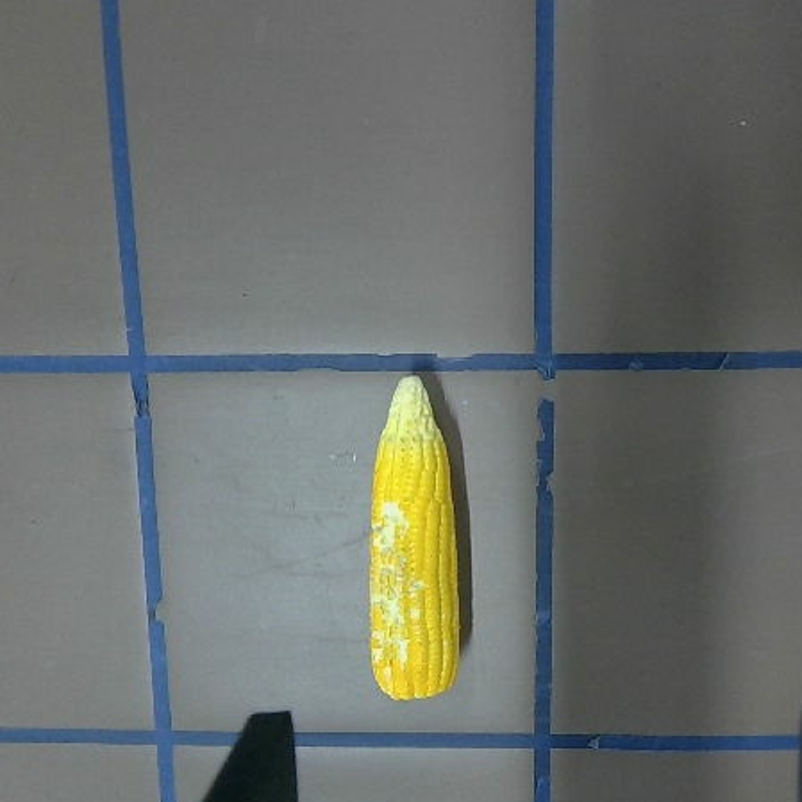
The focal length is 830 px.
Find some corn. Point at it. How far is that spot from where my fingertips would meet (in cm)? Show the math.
Where the fingertips would meet: at (540, 729), depth ≈ 16.0 cm
Corn: at (413, 597), depth ≈ 45.5 cm
Forward = object depth - fingertip depth = 45.5 - 16.0 = 29.5 cm
Right of the fingertips ≈ -4.7 cm
Down from the fingertips ≈ 3.4 cm
Straight-line distance = √(forward² + right² + down²) = √(29.5² + (-4.7)² + 3.4²) = 30.1 cm
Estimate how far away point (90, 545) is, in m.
0.505
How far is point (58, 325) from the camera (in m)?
0.482
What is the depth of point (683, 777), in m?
0.521
